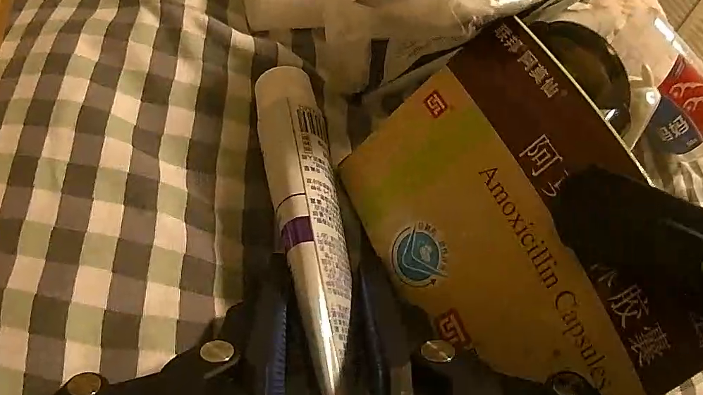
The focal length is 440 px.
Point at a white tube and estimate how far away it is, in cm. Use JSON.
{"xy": [290, 120], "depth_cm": 11.9}
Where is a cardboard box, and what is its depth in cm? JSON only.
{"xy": [450, 187], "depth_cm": 10.2}
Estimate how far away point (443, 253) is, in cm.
10.1
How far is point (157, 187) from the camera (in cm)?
10.7
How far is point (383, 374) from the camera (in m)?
0.07
